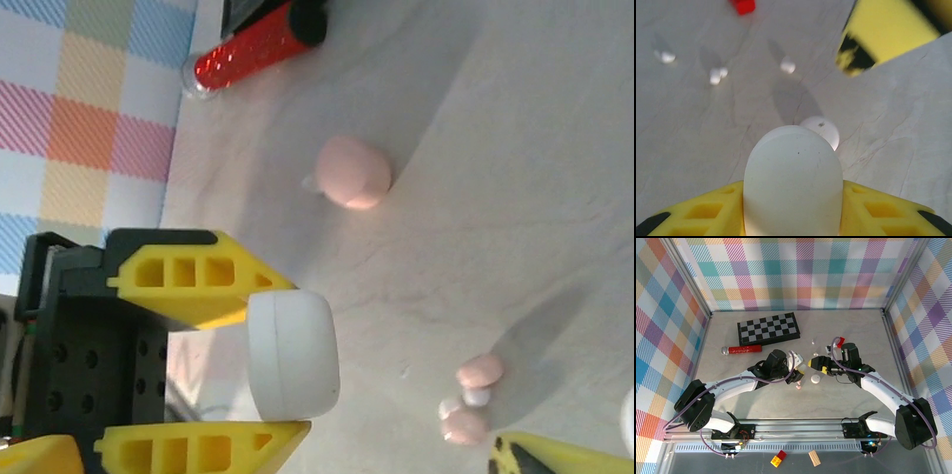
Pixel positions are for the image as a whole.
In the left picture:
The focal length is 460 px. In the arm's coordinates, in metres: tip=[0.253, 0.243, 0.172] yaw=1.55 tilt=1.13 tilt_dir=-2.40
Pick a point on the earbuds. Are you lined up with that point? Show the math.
Earbuds: pixel (478, 372)
Going straight down, the gripper lands at: (622, 427)
Gap right in the image ≈ -0.053 m
Gap up in the image ≈ 0.024 m
Image right, in the arm's axes = (cos(yaw), sin(yaw)) = (cos(1.55), sin(1.55)) = (0.021, 1.000)
Image up, in the arm's axes = (-sin(yaw), cos(yaw)) = (-1.000, 0.021)
Move = gap right · image right + gap up · image up = -0.053 · (0.021, 1.000) + 0.024 · (-1.000, 0.021) = (-0.025, -0.052) m
Target = tip + move = (0.253, 0.243) + (-0.025, -0.052) = (0.228, 0.191) m
Length of the move = √((-0.025)² + (-0.052)²) = 0.058 m
Lined up (within 0.02 m)? 0.058 ≥ 0.02, so no
